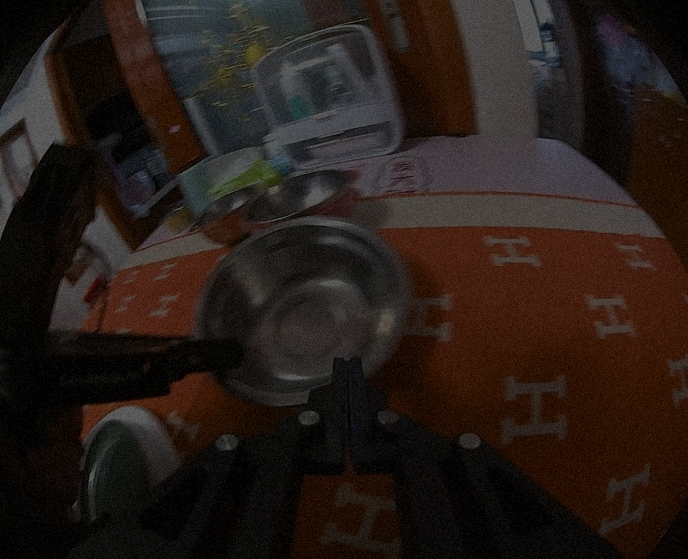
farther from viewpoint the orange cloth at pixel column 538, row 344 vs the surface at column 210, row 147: the surface at column 210, row 147
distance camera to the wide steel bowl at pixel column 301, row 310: 0.203 m
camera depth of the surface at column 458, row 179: 0.328 m
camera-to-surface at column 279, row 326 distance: 0.197 m
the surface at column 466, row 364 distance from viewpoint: 0.157 m
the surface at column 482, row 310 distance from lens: 0.180 m
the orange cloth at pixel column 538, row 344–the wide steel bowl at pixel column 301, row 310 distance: 0.180 m
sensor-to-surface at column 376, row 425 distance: 0.074 m
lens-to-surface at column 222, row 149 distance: 0.612 m
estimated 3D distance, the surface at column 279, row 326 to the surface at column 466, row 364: 0.139 m
